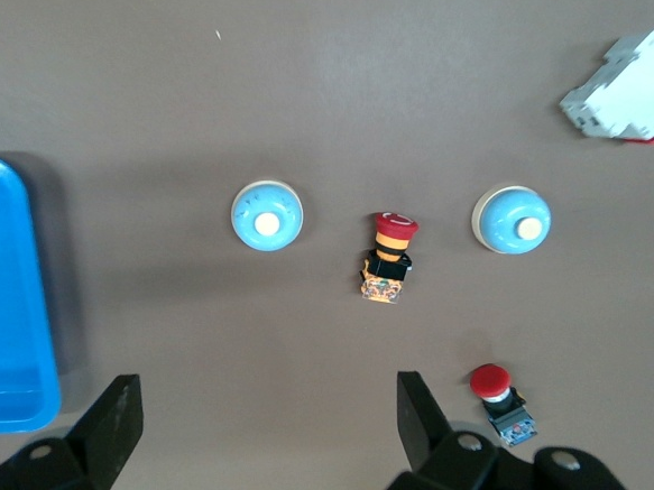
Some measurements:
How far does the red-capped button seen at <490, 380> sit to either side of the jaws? Right: 0.203 m
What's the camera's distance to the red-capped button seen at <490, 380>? 0.423 m
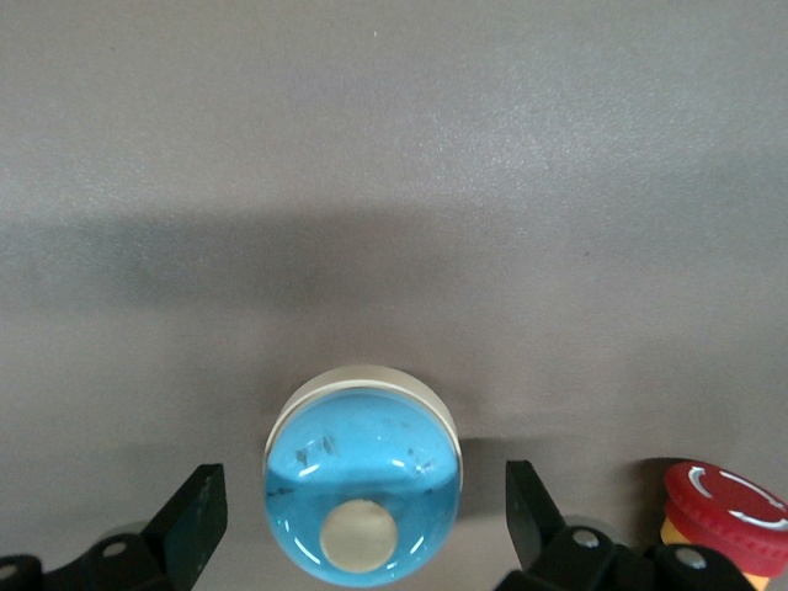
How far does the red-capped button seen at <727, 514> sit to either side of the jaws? Right: 0.106 m
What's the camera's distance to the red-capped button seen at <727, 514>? 0.136 m
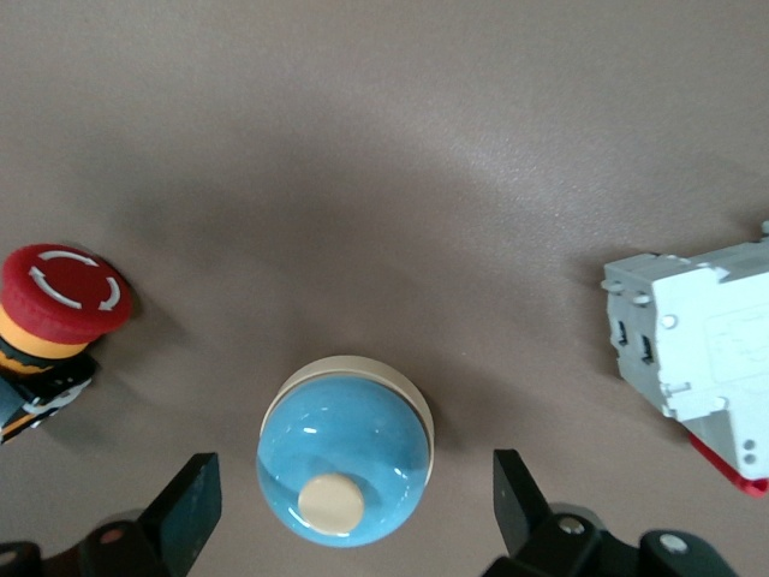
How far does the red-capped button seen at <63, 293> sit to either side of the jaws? Left: 0.091 m
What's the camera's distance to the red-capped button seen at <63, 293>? 0.144 m
